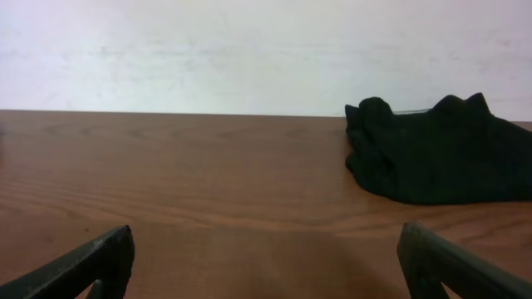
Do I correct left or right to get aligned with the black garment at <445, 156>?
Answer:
right
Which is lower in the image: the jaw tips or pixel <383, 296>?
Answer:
pixel <383, 296>
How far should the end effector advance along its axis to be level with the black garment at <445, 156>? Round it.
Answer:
28 centimetres
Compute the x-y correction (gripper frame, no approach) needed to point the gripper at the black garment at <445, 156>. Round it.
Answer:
27 centimetres to the right and 10 centimetres down
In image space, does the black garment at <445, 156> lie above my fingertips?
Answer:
yes
